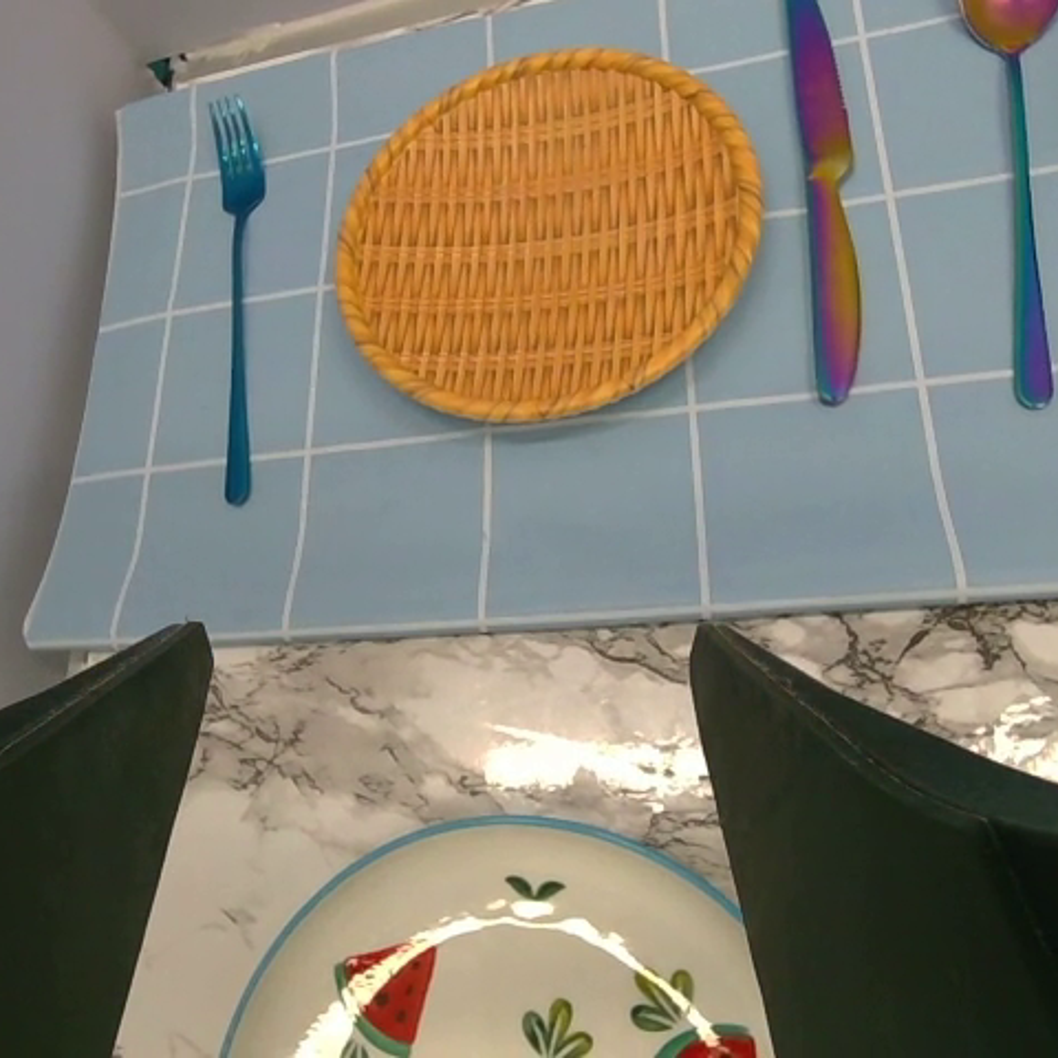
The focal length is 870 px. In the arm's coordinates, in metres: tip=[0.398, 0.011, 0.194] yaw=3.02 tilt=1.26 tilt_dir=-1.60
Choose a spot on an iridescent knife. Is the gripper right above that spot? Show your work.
Iridescent knife: at (823, 120)
Where the gripper would land: (597, 763)
Error right in the image ≈ 0.108 m
Error up in the image ≈ 0.253 m
Image right, in the arm's axes = (cos(yaw), sin(yaw)) = (cos(3.02), sin(3.02)) = (-0.993, 0.121)
Image up, in the arm's axes = (-sin(yaw), cos(yaw)) = (-0.121, -0.993)
Move = error right × image right + error up × image up = 0.108 × (-0.993, 0.121) + 0.253 × (-0.121, -0.993) = (-0.138, -0.238) m
Goal = tip + move = (0.398, 0.011) + (-0.138, -0.238) = (0.260, -0.227) m
Distance to move = √((-0.138)² + (-0.238)²) = 0.275 m
Lined up (within 0.02 m)? 0.275 ≥ 0.02, so no
